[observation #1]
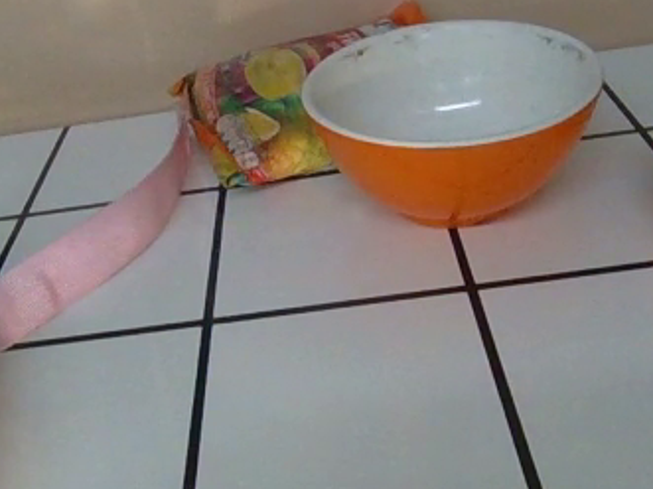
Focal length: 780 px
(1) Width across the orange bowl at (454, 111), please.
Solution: 10.8 centimetres
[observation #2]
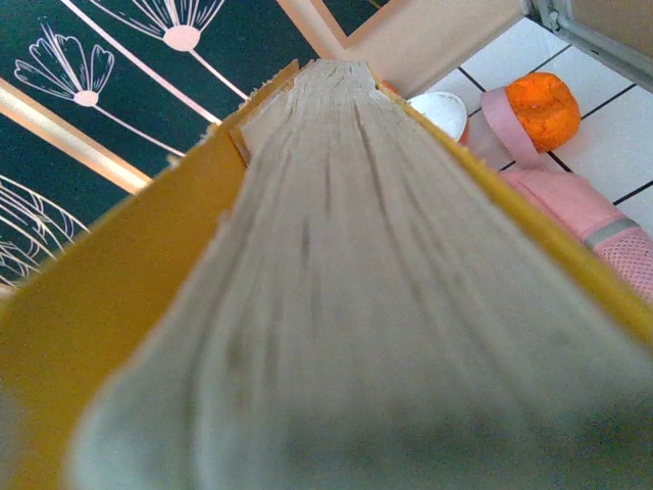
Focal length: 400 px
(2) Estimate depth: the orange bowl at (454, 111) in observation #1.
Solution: 34.5 centimetres
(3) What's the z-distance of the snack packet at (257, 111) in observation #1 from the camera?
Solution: 37.5 centimetres
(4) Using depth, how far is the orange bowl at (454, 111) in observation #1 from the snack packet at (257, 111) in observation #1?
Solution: 9.4 centimetres
